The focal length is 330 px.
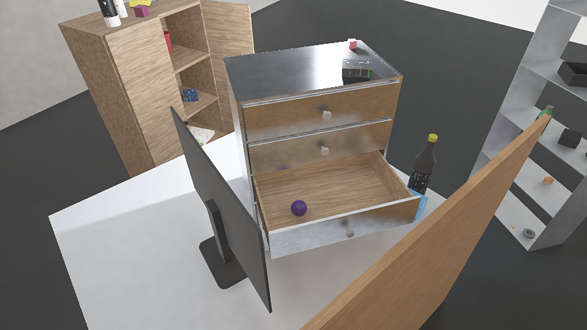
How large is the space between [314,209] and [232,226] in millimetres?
334

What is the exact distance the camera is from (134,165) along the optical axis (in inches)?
78.43

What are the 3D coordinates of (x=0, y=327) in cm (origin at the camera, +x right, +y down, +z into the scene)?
(-144.9, 80.4, 163.4)

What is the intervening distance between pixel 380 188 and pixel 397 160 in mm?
1406

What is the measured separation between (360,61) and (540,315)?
62.47 inches

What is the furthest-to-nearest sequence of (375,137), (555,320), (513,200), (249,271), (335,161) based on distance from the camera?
(513,200)
(555,320)
(335,161)
(375,137)
(249,271)

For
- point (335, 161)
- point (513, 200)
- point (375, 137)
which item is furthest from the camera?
point (513, 200)

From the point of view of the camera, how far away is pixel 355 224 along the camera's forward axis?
101.0 cm

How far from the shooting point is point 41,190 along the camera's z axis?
92.56 inches

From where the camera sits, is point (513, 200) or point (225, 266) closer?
point (225, 266)

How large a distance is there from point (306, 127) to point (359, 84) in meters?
0.201

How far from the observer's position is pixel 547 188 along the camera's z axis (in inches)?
73.53

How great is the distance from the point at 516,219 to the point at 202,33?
2.210 meters

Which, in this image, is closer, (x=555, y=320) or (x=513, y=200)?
(x=555, y=320)

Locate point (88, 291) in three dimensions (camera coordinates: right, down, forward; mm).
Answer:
(-677, 419, 1094)

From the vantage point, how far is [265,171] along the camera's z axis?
108.7 cm

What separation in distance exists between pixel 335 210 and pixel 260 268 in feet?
1.366

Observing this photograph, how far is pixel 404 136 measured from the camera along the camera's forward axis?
108.51 inches

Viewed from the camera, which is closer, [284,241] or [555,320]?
[284,241]

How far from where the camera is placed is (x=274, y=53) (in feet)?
3.792

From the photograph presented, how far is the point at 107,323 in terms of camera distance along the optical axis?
1.014 meters

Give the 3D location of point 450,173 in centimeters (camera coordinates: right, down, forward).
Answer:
(114.1, 6.4, 240.6)

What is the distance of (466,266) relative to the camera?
6.044ft
